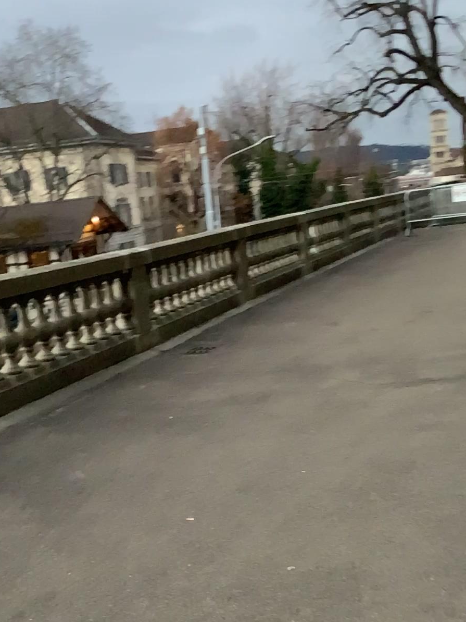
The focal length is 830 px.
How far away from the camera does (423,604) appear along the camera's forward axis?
110 inches

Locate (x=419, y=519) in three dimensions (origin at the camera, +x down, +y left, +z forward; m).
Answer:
(0.89, -0.79, 3.52)

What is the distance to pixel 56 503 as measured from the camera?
13.9 feet

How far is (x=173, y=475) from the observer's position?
14.7ft

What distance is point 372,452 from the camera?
4.54 meters

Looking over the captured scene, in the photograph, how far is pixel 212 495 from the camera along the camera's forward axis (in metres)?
4.09

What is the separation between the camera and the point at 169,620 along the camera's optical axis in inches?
112

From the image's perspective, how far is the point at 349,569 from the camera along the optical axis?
3105 millimetres

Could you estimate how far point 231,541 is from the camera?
347 cm

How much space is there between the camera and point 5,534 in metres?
3.86
